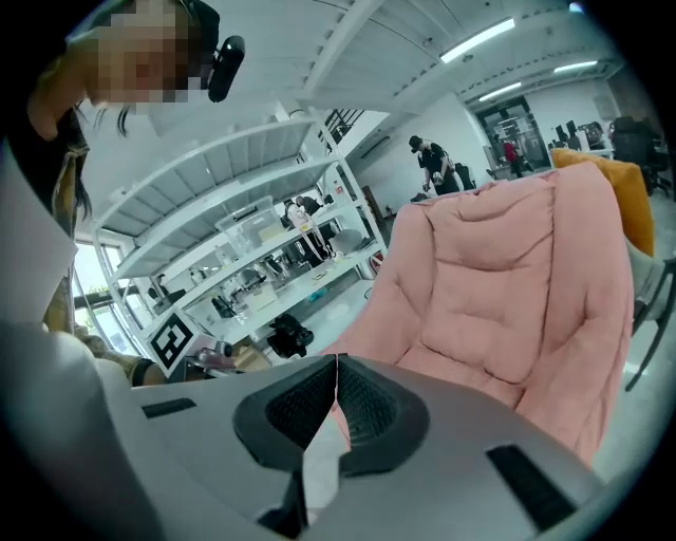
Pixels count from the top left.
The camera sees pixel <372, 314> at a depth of 19.5 inches.
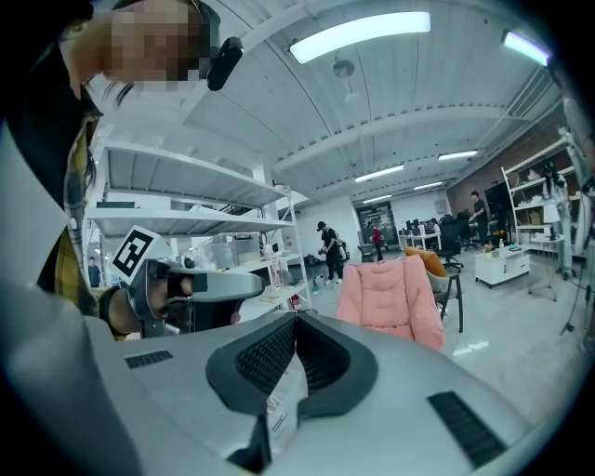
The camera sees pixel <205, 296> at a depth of 4.8 inches.
